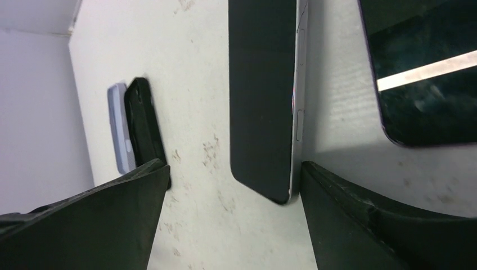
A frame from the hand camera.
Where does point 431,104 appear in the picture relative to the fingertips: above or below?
In the picture, point 431,104 is above the fingertips.
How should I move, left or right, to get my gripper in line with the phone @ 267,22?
Looks like right.
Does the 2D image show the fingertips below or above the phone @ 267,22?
The fingertips appear below the phone @ 267,22 in the 2D image.
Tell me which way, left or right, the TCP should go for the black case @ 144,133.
Left.
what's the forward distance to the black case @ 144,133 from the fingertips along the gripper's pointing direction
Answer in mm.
About 132mm along the axis.
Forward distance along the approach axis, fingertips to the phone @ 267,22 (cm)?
The phone @ 267,22 is 6.3cm ahead.
